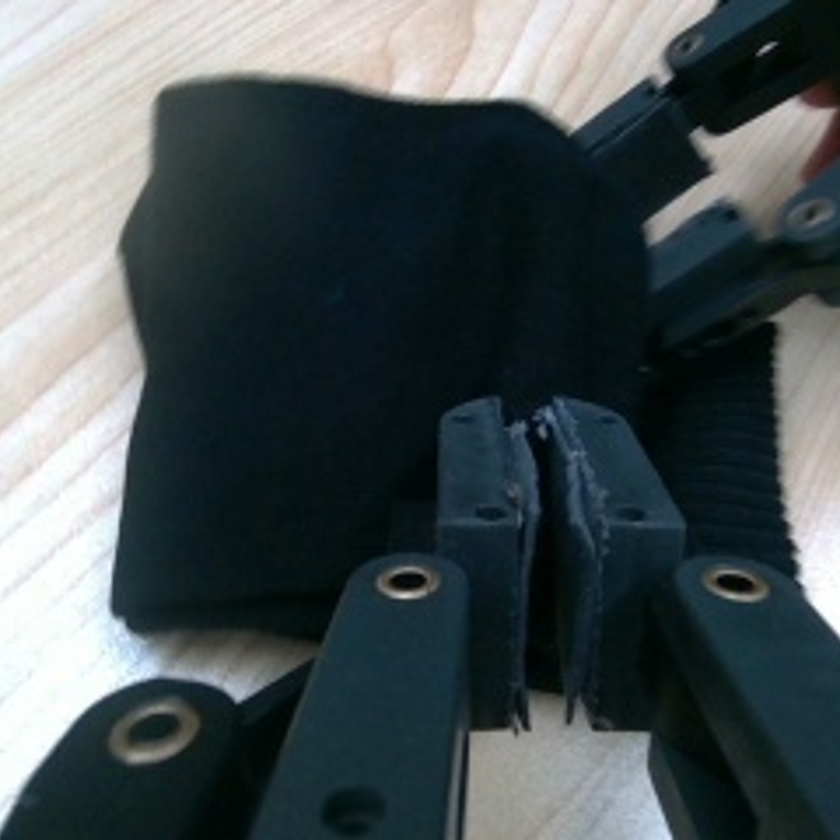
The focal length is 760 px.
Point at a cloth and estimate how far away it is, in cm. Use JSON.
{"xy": [355, 295], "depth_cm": 10.3}
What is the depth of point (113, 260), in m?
0.17
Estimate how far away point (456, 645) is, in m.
0.06
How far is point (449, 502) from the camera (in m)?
0.08
